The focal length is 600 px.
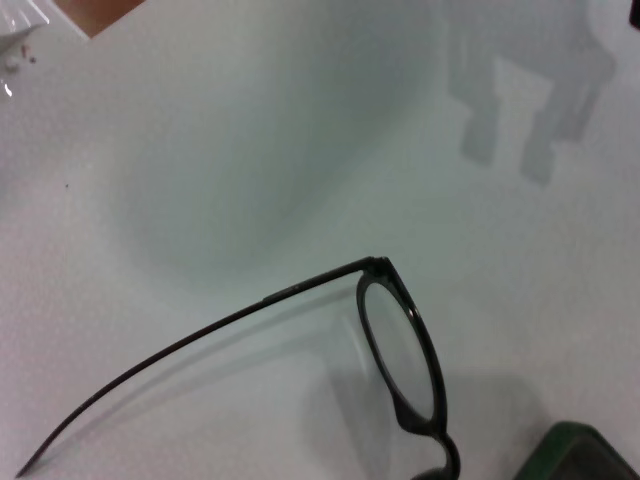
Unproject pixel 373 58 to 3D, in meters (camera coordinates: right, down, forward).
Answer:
(0.021, -0.083, 0.275)

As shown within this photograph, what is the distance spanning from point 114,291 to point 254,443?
85 millimetres

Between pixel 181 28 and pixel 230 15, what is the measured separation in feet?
0.074

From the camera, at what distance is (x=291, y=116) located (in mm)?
270

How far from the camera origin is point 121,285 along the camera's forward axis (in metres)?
0.252

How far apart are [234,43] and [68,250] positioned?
11.5 centimetres

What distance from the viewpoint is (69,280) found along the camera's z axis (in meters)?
0.251

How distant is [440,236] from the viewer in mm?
263

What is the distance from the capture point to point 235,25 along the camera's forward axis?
10.70 inches

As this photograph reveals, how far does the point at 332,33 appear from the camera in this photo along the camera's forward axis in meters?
0.276

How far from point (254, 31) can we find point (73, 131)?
0.090m

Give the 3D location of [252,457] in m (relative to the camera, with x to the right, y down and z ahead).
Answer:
(-0.029, 0.086, 0.241)

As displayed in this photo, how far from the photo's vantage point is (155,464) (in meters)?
0.238

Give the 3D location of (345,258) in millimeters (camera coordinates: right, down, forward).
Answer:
(8, 7, 259)

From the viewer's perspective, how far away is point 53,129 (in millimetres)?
258

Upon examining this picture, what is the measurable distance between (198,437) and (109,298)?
6.7 centimetres

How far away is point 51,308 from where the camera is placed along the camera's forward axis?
25.0cm

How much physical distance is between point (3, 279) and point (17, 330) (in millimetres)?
22
